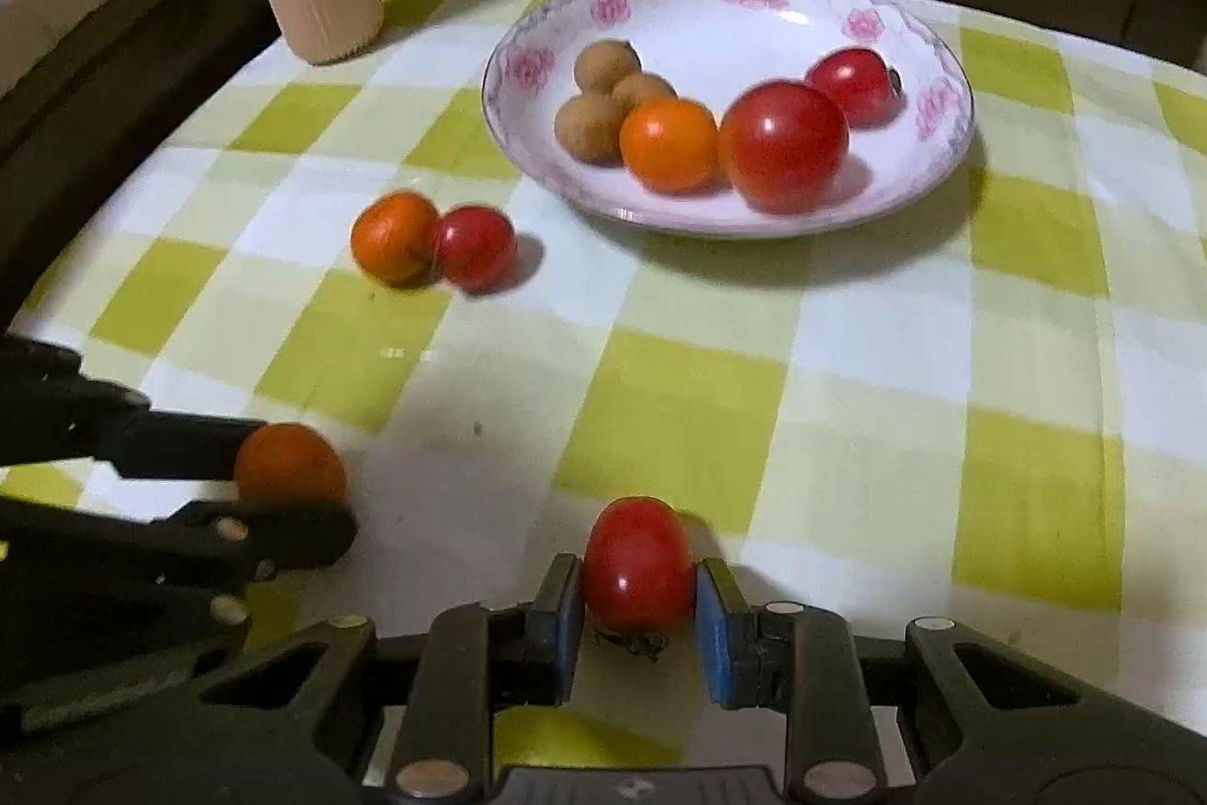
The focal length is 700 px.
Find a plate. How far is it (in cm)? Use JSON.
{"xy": [719, 29], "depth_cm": 27.6}
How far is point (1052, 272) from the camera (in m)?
0.211
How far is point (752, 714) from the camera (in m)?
0.155
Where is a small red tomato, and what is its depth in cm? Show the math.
Location: (476, 238)
Endpoints: (476, 205), (476, 292)
Apparent size = 292 - 205 = 87 px
Physical size ≈ 2.8 cm
Depth = focal length · physical size / apparent size = 700 · 2.8 / 87 = 22.5 cm
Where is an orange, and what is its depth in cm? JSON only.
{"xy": [667, 138], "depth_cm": 21.2}
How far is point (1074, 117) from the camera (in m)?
0.248
